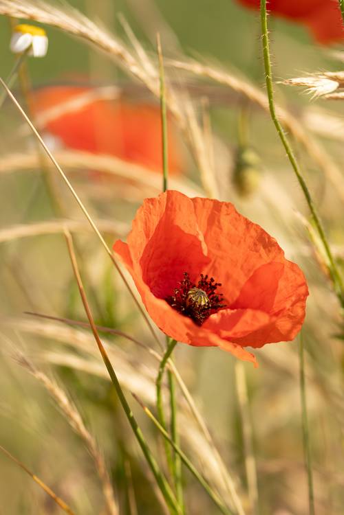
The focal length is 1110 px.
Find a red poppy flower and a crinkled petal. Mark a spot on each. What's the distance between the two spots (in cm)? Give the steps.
Red poppy flower: pixel (212, 275), depth ≈ 36.8 cm
Crinkled petal: pixel (175, 318), depth ≈ 31.1 cm
Gap in the image plane ≈ 1.7 cm
Depth gap = 36.8 − 31.1 = 5.7 cm
Total distance = √(gap in the image plane² + depth gap²) = √(1.7² + 5.7²) = 5.9 cm
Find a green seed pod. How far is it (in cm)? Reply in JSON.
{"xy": [246, 171], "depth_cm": 49.2}
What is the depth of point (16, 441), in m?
0.600
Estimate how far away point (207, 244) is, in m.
0.356
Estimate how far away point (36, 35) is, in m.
0.395
